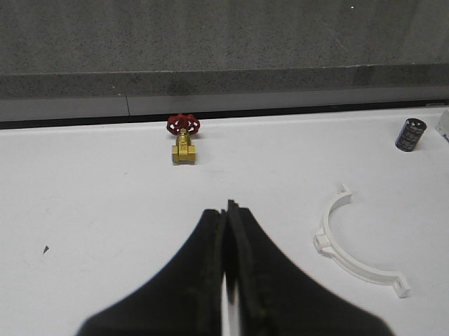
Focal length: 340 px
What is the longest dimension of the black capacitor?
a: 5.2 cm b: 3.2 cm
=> a
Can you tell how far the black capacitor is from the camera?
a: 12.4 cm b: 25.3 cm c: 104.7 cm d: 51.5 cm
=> d
